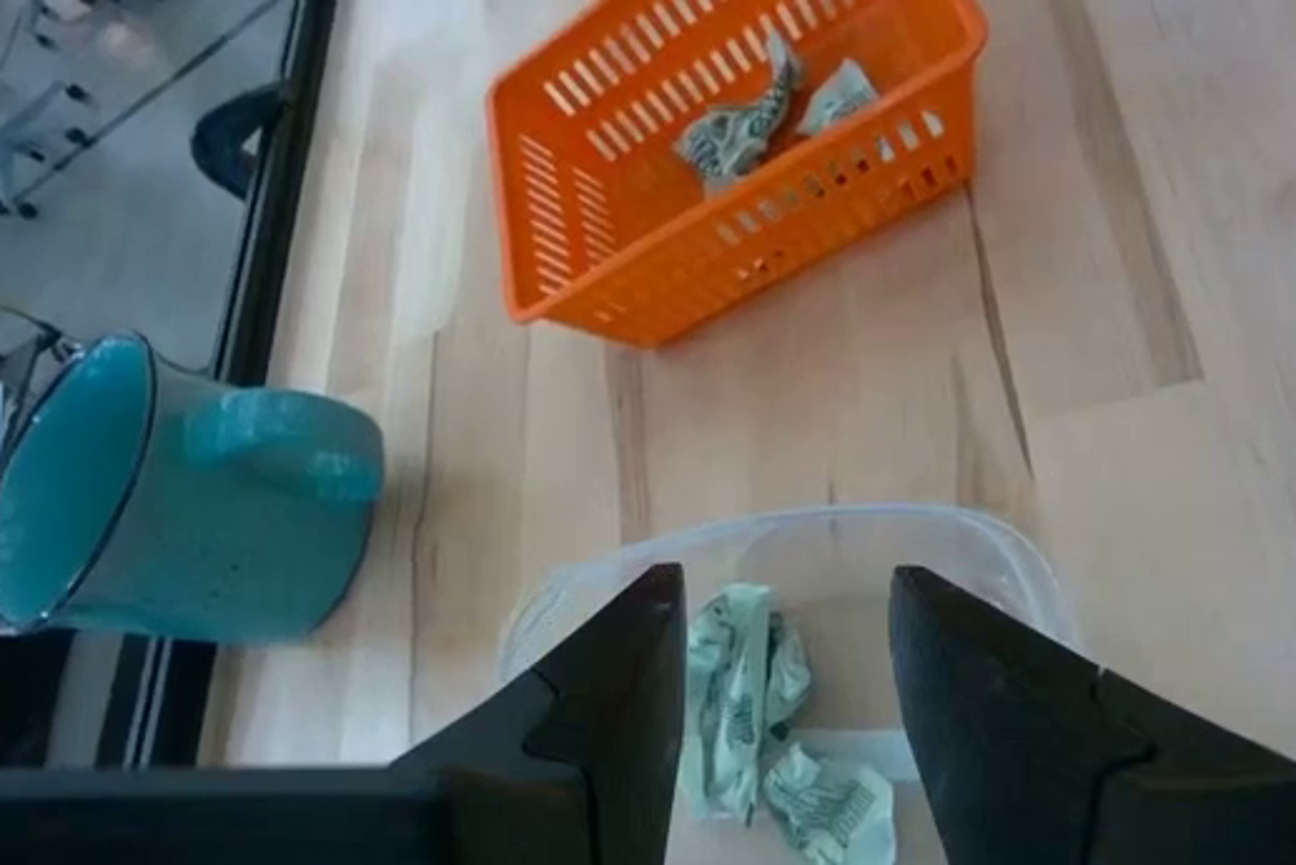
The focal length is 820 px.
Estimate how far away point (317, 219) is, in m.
0.446
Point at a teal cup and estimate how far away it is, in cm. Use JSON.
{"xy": [189, 487], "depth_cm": 27.2}
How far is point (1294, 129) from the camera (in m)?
0.203
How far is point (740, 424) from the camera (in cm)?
26.1
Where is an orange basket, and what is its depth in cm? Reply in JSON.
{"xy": [640, 254], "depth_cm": 22.9}
